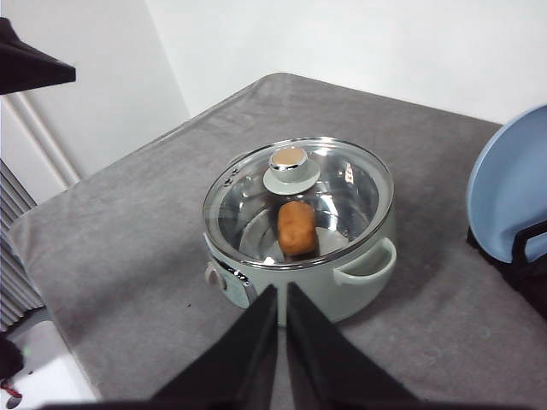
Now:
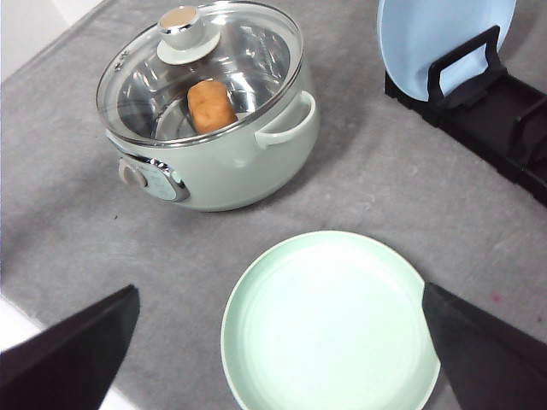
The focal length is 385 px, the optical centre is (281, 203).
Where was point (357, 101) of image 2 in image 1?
[436, 243]
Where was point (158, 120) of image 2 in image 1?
[246, 227]
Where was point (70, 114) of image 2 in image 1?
[173, 197]
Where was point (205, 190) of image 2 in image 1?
hidden
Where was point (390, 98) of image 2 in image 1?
[471, 248]
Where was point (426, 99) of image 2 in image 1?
[508, 261]
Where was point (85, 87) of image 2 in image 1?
[191, 175]
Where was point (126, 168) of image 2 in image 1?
[213, 272]
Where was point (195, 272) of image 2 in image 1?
hidden
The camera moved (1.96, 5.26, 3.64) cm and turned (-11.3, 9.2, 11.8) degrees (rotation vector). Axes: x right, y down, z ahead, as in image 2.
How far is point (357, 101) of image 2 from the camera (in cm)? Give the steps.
In image 1: (436, 243)
Lens distortion: small
Corrected for the turn = (436, 243) rotated by (11.3, -9.2, -11.8) degrees = (366, 142)
Shift in y = 142 - 101 = 41 px
Pixels from centre = 142 - 203 = -61 px
Depth = (focal length · move down - pixels from centre · move ahead) / shift = (385 · 5.26 - (-61) · 3.64) / 41 = (2025.1 - (-222.04)) / 41 = 2247.14 / 41 = 54.8 cm
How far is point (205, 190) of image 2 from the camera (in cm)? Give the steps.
In image 1: hidden, so can't triangulate
Depth ≈ 42.0 cm
